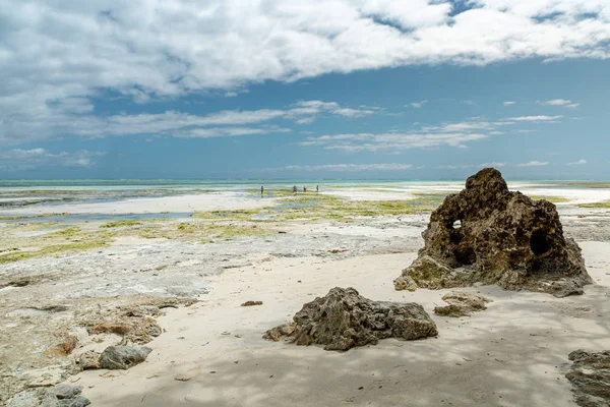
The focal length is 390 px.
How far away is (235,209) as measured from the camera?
35438 mm

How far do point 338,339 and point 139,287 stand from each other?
642 centimetres

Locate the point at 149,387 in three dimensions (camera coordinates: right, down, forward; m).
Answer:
(-1.85, 2.19, 4.63)

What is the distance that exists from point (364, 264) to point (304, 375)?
7500 millimetres

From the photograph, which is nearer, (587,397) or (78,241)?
(587,397)

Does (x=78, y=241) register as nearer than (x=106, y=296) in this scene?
No

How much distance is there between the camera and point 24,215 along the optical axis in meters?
31.3

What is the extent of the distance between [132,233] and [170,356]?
53.1 feet

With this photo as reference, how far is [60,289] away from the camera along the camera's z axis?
376 inches

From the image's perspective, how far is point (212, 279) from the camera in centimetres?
1069

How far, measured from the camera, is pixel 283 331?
6027 mm

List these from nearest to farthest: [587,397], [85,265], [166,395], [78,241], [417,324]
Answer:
[587,397], [166,395], [417,324], [85,265], [78,241]

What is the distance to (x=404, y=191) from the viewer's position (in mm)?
76938

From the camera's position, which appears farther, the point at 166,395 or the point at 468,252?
the point at 468,252

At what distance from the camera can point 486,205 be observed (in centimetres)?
929

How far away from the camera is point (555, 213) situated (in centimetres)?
809

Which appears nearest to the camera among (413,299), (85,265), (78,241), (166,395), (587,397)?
(587,397)

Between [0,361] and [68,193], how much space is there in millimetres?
73039

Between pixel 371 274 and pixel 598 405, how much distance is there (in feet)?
22.7

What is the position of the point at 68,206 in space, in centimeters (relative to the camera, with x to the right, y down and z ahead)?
(-2515, 27, 4128)

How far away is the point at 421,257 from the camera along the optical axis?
9.02 m

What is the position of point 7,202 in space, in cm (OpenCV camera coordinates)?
(-3459, -6, 4512)

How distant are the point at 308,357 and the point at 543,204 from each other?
6.06 m
